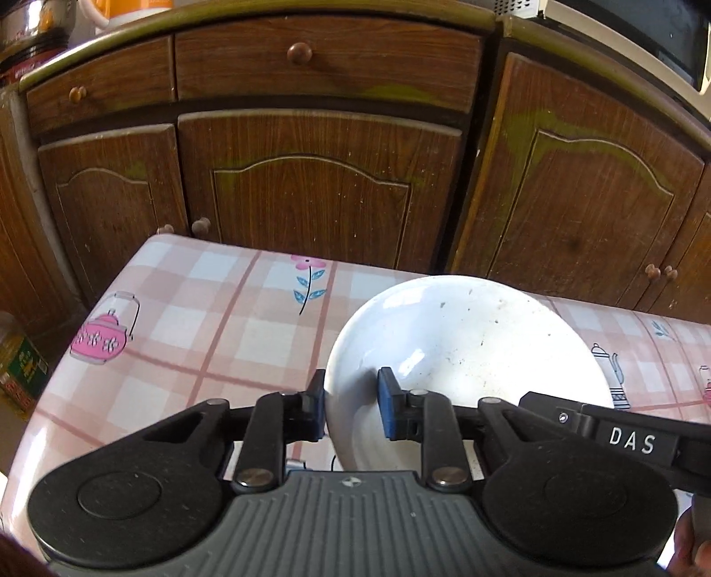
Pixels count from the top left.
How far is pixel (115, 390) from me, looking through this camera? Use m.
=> Around 0.166 metres
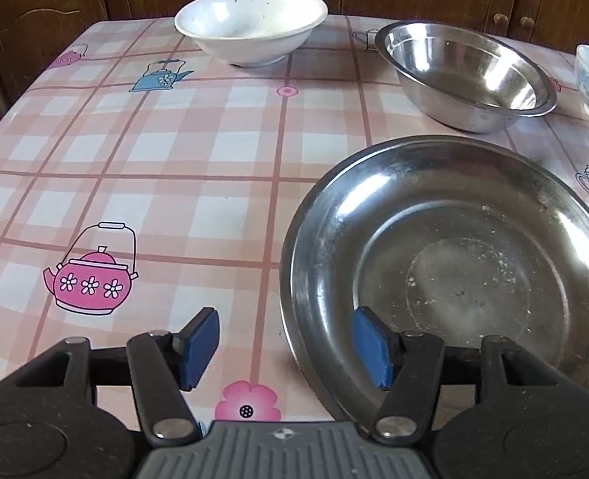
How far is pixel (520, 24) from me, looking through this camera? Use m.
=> Around 0.524 metres
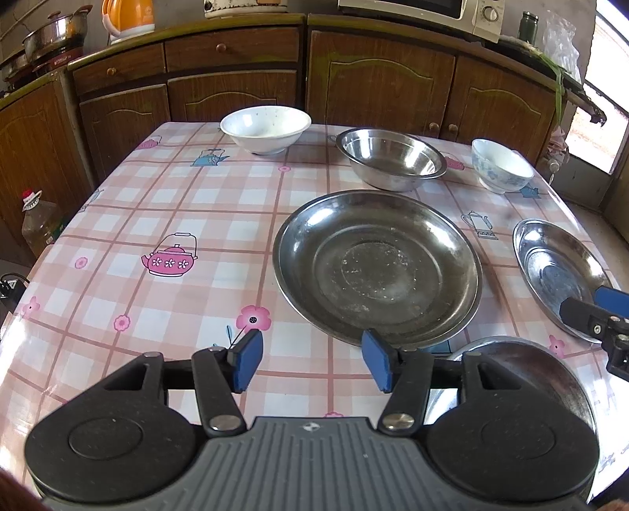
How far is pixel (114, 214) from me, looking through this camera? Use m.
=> Around 0.342 metres
